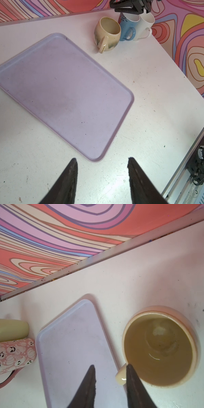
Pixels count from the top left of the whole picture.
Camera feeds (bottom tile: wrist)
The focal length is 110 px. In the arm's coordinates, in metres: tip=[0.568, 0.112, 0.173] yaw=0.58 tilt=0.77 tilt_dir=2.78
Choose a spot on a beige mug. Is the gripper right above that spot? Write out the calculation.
Beige mug: at (158, 350)
Going straight down, the gripper lands at: (145, 342)
Offset right in the image ≈ 0.023 m
Offset up in the image ≈ -0.012 m
Image right, in the arm's axes = (cos(yaw), sin(yaw)) = (cos(0.58), sin(0.58)) = (0.836, 0.548)
Image up, in the arm's axes = (-sin(yaw), cos(yaw)) = (-0.548, 0.836)
Move = offset right × image right + offset up × image up = 0.023 × (0.836, 0.548) + (-0.012) × (-0.548, 0.836) = (0.026, 0.003) m
New position = tip + move = (0.568, 0.112) + (0.026, 0.003) = (0.594, 0.115) m
Distance to move = √(0.026² + 0.003²) = 0.026 m
Lined up (within 0.02 m)? 0.026 ≥ 0.02, so no
